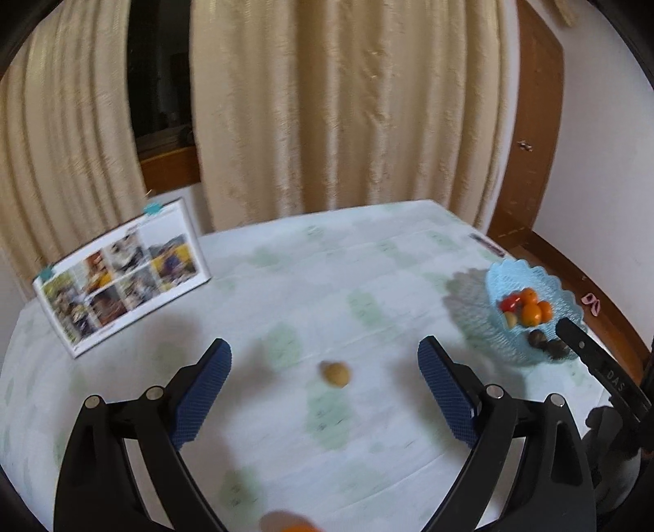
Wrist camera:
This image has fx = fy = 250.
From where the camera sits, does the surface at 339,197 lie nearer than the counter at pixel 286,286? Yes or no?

No.

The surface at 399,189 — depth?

Its depth is about 88.7 centimetres.

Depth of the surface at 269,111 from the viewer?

Its depth is about 49.2 centimetres.

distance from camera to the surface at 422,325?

The depth is 31.7 centimetres.

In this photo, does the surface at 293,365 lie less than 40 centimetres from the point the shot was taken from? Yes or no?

Yes.

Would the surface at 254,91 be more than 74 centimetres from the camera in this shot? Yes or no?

No.

